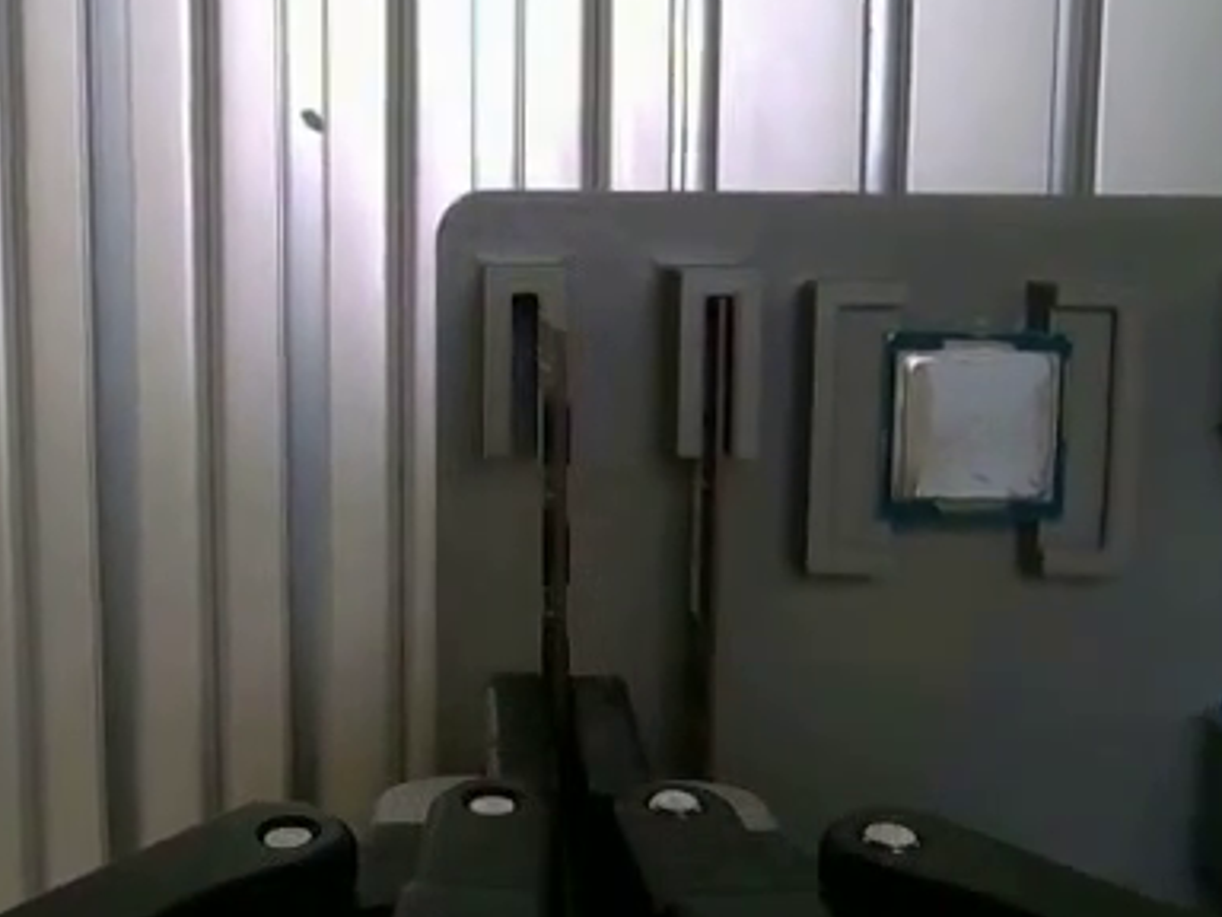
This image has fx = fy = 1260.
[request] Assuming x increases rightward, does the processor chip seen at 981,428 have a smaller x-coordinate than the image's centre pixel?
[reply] No
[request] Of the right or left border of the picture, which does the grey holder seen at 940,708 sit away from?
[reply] Left
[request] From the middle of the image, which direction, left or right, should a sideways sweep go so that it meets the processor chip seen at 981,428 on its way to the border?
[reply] Right
